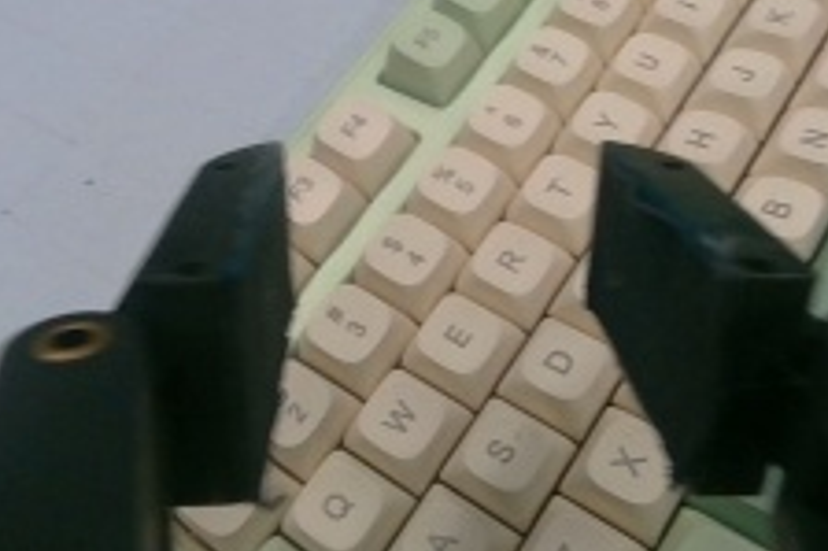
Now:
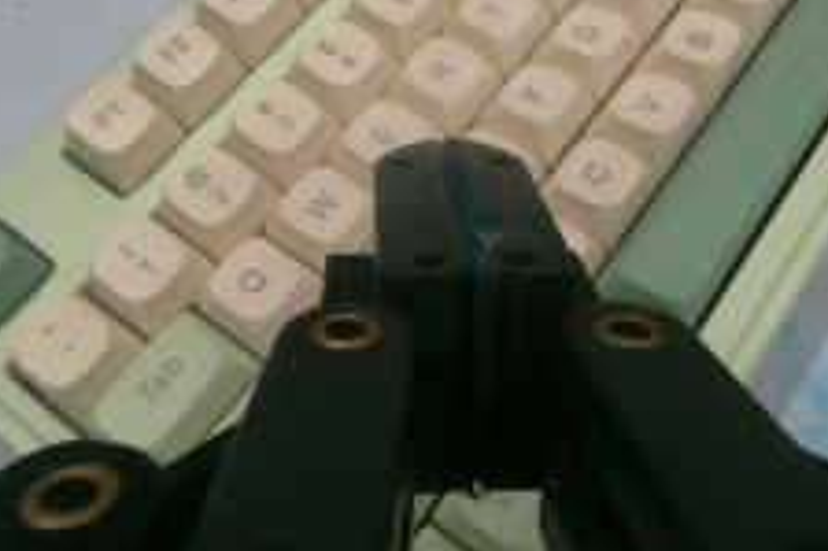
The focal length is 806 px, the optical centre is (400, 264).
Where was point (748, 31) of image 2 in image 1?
out of view
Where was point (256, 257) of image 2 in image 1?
[341, 473]
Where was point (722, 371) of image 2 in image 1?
on the gripper
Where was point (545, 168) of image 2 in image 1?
hidden
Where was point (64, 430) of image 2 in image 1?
out of view
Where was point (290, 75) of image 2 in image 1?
[357, 272]
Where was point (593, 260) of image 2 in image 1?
hidden
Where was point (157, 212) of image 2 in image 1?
hidden
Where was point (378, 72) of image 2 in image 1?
[446, 264]
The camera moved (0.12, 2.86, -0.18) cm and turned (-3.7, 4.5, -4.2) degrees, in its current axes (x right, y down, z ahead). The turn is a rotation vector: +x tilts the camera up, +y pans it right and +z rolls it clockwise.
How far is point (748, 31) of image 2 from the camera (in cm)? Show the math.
Match in image 1: out of view, so can't triangulate
Depth by eye ~ 16.0 cm
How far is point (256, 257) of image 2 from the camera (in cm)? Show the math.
Match in image 1: (341, 473)
Lens distortion: small
Without the rotation = (341, 473) rotated by (3.7, -4.5, 4.2) degrees = (265, 413)
Disparity in y = 413 - 257 = 156 px
Pixels from centre = 413 - 264 = 149 px
Depth = (focal length * move down - pixels from centre * move ahead) / disparity = (806 * 2.86 - 149 * (-0.18)) / 156 = (2305.16 - (-26.82)) / 156 = 2331.98 / 156 = 14.9 cm
